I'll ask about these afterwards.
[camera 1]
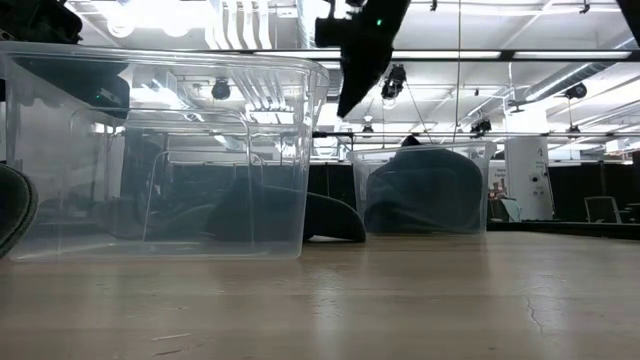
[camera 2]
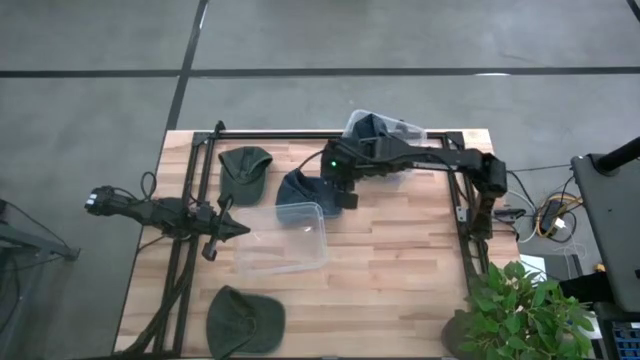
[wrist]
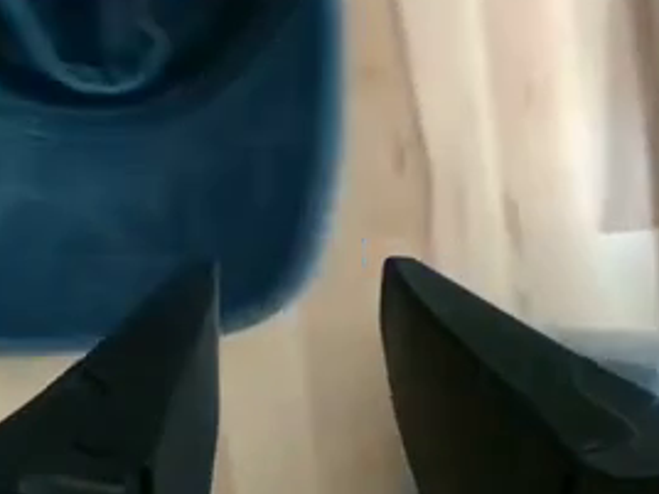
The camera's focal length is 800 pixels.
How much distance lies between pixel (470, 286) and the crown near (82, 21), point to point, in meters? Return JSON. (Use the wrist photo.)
{"estimate_m": 0.185}
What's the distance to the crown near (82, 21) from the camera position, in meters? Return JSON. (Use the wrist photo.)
{"estimate_m": 0.253}
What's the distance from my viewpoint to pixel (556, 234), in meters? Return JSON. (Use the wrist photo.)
{"estimate_m": 0.350}
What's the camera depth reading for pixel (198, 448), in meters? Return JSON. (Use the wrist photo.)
{"estimate_m": 0.081}
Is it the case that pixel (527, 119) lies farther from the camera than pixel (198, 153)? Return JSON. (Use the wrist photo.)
{"estimate": true}
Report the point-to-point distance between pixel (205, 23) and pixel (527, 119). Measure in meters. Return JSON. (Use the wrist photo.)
{"estimate_m": 0.148}
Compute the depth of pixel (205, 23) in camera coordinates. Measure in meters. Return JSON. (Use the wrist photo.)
{"estimate_m": 0.267}
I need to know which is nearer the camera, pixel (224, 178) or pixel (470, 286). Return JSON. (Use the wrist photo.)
{"estimate": "pixel (224, 178)"}
